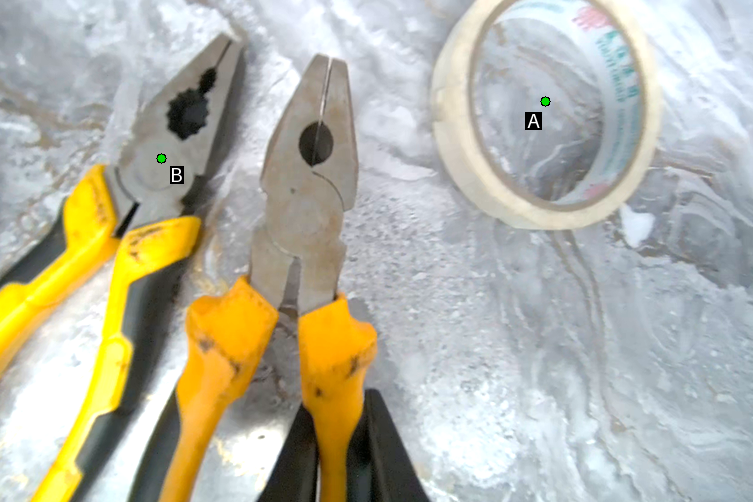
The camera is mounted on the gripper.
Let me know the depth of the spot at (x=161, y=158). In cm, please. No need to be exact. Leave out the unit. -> 9
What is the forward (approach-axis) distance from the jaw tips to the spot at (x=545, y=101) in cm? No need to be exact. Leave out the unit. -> 9
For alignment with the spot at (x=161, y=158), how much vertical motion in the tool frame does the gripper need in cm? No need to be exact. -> 7 up
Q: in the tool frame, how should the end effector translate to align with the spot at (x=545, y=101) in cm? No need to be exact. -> 9 to the right / 8 up
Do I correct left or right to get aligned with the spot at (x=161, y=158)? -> left
